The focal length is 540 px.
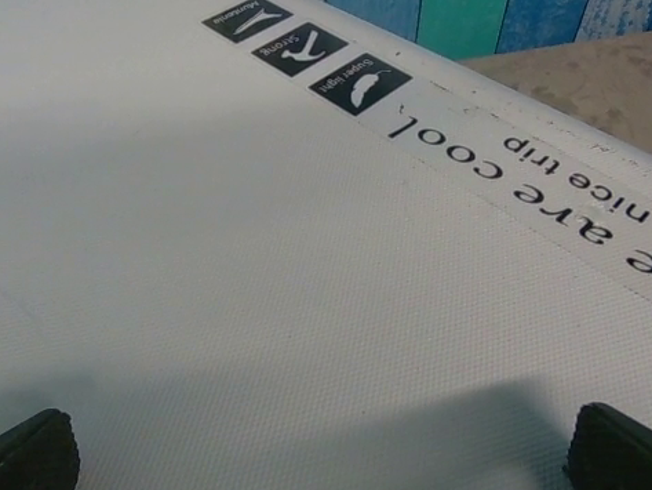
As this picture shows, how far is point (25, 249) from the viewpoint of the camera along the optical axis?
0.140 meters

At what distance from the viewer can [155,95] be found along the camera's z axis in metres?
0.182

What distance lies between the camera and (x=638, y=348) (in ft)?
0.381

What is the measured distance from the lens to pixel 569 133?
164 millimetres

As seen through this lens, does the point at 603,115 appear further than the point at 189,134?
Yes

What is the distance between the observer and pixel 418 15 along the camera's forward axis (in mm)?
534

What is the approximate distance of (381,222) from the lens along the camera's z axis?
0.142m

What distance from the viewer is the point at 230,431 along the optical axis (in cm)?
10.6

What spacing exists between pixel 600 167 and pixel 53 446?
15.1cm

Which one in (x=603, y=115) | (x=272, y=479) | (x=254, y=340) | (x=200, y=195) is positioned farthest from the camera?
(x=603, y=115)

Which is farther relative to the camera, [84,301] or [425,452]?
[84,301]

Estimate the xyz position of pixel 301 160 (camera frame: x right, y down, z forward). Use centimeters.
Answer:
(-0.7, -2.5, 15.9)

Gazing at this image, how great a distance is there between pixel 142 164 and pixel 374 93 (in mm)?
78

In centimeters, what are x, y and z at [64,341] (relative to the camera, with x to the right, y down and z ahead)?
(-6.0, 2.2, 12.1)

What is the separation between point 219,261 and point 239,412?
0.135 ft

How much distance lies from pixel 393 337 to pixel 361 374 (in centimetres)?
1.2

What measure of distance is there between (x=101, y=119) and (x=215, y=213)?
2.42 inches

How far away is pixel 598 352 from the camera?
0.378ft

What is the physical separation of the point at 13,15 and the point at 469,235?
0.201m

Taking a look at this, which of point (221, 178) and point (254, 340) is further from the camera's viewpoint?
point (221, 178)

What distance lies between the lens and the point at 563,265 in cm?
13.1

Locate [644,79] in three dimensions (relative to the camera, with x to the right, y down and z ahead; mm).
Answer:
(311, -161, 526)

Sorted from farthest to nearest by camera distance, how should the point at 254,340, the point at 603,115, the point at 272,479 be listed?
the point at 603,115 → the point at 254,340 → the point at 272,479
